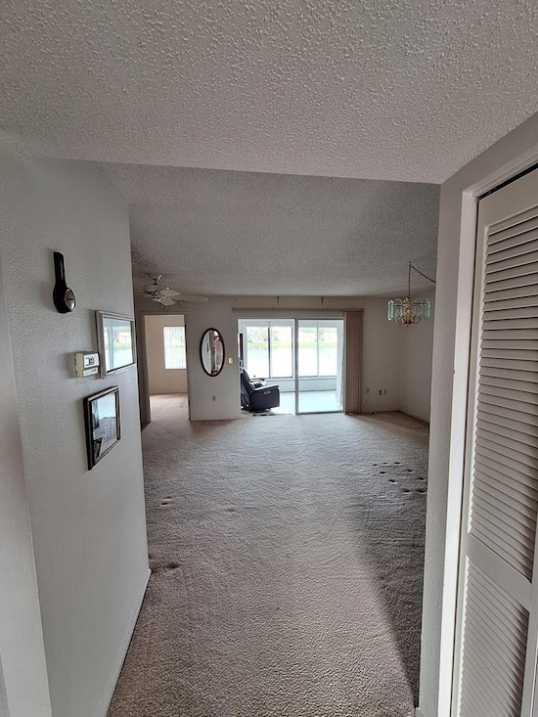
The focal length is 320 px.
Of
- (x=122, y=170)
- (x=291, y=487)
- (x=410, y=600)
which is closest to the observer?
(x=122, y=170)

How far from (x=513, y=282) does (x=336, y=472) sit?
3.20 m

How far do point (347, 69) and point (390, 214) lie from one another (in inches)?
62.5

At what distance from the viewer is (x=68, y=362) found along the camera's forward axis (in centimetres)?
117

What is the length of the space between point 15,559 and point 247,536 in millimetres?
1931

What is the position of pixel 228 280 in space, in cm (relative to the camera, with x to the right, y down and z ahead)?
(-52, -100, 434)

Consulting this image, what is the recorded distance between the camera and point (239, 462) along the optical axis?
13.2 feet

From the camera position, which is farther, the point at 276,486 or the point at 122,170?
the point at 276,486

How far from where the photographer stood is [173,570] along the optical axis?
7.07ft

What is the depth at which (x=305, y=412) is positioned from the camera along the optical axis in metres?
6.37

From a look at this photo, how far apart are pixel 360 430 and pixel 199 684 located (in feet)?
13.9

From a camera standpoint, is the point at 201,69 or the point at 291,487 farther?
the point at 291,487

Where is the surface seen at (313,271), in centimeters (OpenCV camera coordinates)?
(52, -98, 378)

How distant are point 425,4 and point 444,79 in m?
0.18

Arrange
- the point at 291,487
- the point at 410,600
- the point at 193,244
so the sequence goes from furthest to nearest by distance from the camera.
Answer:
the point at 291,487 > the point at 193,244 > the point at 410,600

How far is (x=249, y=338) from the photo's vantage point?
860 centimetres

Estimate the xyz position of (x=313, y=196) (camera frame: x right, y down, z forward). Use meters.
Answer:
(0.25, -0.88, 1.82)

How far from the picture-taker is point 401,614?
1755 millimetres

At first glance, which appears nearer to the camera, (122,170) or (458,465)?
(458,465)

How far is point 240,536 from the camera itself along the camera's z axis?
2523 millimetres

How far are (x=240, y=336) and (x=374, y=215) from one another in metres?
4.66

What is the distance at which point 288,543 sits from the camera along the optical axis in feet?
7.95

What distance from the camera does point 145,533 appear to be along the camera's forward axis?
2067 millimetres
